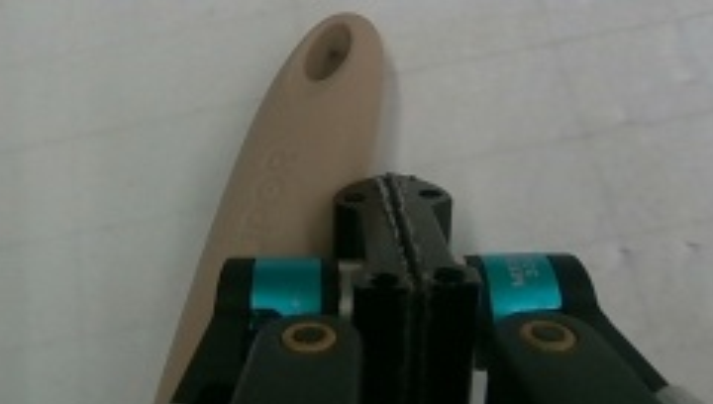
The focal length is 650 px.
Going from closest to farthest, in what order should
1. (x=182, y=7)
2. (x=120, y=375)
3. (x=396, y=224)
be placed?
1. (x=396, y=224)
2. (x=120, y=375)
3. (x=182, y=7)

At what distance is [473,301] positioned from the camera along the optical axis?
0.072 meters

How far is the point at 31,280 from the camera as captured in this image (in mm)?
116

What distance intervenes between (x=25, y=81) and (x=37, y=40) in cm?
1.0

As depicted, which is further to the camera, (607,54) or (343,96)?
(607,54)

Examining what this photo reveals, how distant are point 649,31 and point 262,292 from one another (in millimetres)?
94

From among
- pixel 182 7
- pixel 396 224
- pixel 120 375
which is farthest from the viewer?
pixel 182 7

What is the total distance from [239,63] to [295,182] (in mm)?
45

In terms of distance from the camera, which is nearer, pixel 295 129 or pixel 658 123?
pixel 295 129

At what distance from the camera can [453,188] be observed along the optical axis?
0.386ft

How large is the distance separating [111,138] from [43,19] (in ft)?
0.115

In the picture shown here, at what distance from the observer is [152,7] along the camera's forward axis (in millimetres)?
135

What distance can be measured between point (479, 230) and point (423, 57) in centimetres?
3.6

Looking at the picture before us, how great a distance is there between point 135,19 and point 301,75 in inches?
2.05

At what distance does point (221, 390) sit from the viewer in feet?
0.227

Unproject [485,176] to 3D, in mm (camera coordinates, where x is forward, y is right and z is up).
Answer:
(118, 23, 5)

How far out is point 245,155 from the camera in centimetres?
10.3

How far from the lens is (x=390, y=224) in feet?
0.279

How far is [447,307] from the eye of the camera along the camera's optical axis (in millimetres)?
72

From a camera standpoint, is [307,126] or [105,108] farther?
[105,108]

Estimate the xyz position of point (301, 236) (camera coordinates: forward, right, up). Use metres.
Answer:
(0.094, -0.008, -0.005)

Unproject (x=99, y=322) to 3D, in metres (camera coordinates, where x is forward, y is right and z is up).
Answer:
(0.112, -0.046, -0.021)

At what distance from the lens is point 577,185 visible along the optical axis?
11.7cm
